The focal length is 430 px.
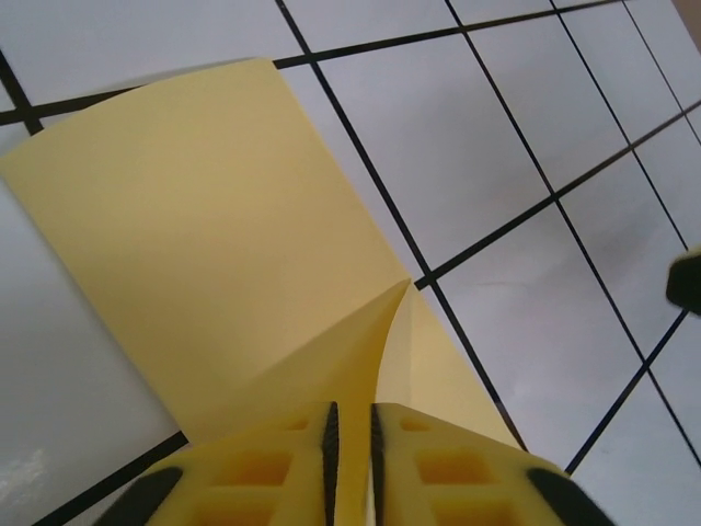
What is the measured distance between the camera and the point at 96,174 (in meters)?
0.12

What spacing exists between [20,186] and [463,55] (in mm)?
200

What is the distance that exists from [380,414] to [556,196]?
7.37 inches

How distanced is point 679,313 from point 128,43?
306mm

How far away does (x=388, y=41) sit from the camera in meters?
0.20

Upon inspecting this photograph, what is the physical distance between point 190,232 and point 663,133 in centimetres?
33.2

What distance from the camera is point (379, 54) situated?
0.19 metres

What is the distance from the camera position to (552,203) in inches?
8.74

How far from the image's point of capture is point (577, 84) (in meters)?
0.27

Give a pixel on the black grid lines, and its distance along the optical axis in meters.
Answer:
[504,230], 0.199 meters

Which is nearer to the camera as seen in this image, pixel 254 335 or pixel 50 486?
pixel 50 486

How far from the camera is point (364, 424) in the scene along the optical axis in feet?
0.46

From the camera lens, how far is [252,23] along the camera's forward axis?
163mm

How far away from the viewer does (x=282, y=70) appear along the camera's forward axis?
16.5 cm

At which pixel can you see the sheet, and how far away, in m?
(208,230), 0.136 m

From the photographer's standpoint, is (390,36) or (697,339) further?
(697,339)

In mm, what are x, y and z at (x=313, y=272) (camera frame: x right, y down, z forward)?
(-12, 2, 149)

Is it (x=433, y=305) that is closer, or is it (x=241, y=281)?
(x=241, y=281)

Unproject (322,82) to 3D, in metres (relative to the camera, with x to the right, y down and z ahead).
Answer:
(-0.010, -0.073, 0.172)
